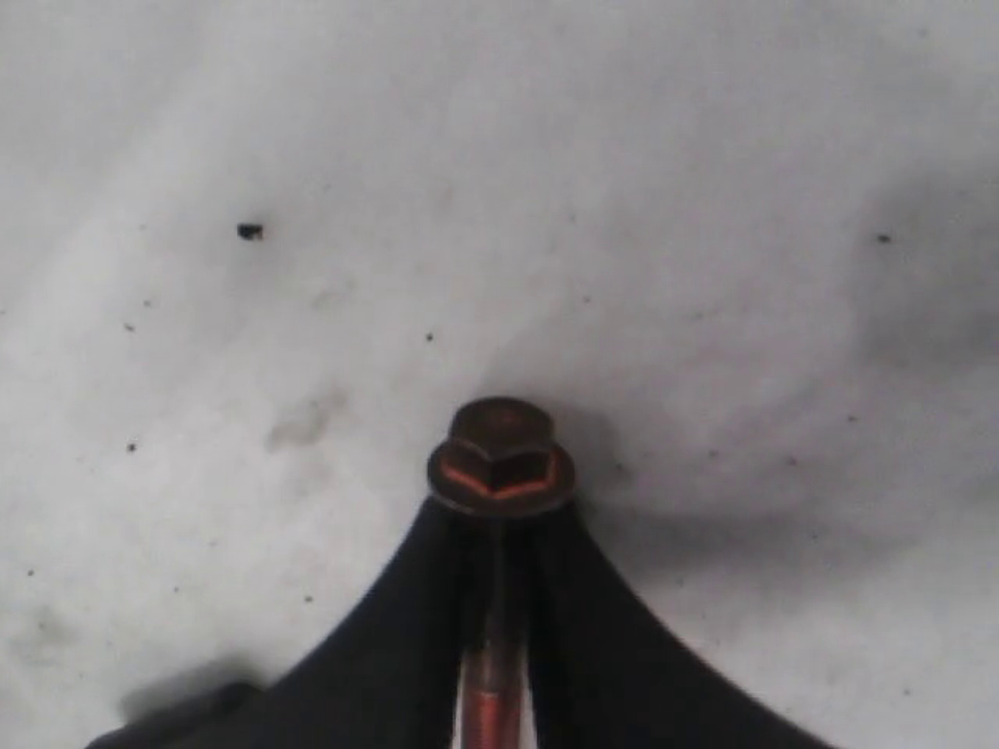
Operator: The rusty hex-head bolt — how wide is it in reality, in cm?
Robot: 2.0 cm
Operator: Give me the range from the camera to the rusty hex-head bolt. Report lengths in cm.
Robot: 10.3 cm
